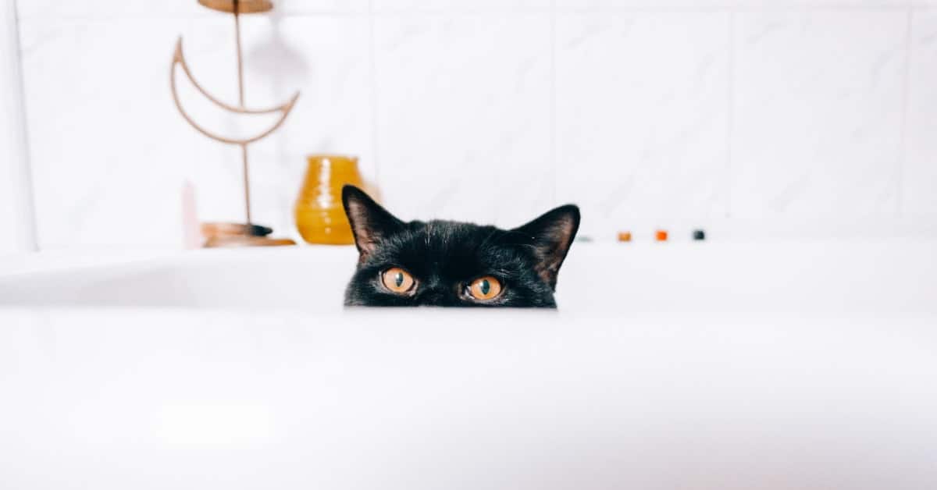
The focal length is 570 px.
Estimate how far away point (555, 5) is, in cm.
60.0
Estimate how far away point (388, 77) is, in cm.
61.9
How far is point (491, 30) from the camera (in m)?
0.606
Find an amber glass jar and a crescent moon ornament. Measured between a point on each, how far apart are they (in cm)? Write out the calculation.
Amber glass jar: pixel (326, 200), depth ≈ 55.4 cm
Crescent moon ornament: pixel (222, 105), depth ≈ 54.9 cm
Difference in the image plane ≈ 13.5 cm
Depth difference = 55.4 − 54.9 = 0.5 cm
Total distance = √(difference in the image plane² + depth difference²) = √(13.5² + 0.5²) = 13.5 cm
